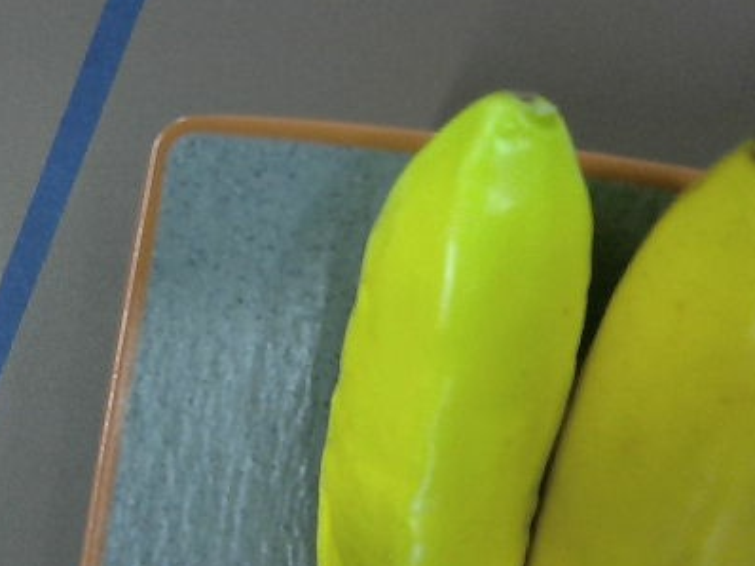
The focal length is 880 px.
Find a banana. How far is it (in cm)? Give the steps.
Location: (469, 306)
Endpoints: (343, 356), (564, 402)
Size in pixels = sqrt((564 - 343)**2 + (402 - 356)**2) = 226 px
Real size ~ 3.7 cm
Depth = focal length * real size / size in pixels = 880 * 3.7 / 226 = 14.4 cm
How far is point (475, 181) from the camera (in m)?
0.140
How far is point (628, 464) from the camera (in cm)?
13.6
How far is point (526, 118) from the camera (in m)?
0.142
